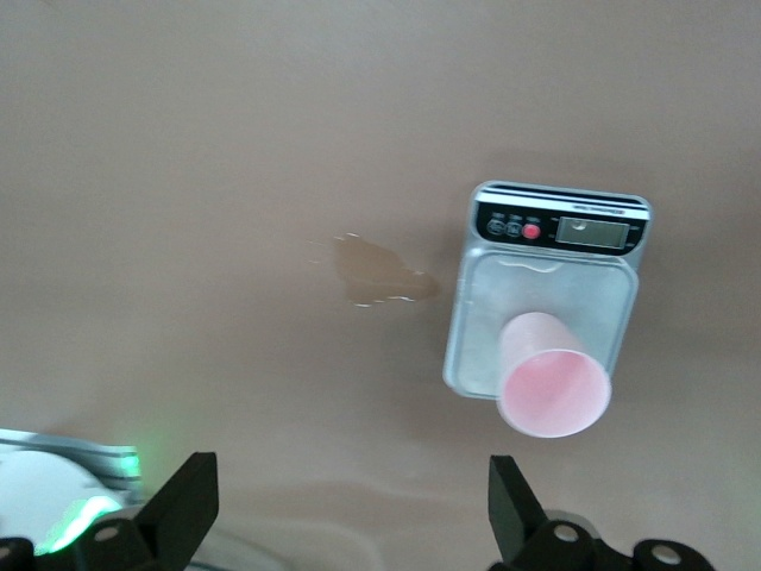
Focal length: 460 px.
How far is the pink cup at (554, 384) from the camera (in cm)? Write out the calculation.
Real size ≈ 9.1 cm
Opposite edges: (552, 437), (557, 319)
Size in pixels = sqrt((557 - 552)^2 + (437 - 319)^2) = 118 px
Depth = focal length * real size / size in pixels = 460 * 9.1 / 118 = 35.5 cm
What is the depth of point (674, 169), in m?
0.371
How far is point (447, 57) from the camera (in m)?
0.356
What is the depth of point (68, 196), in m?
0.429
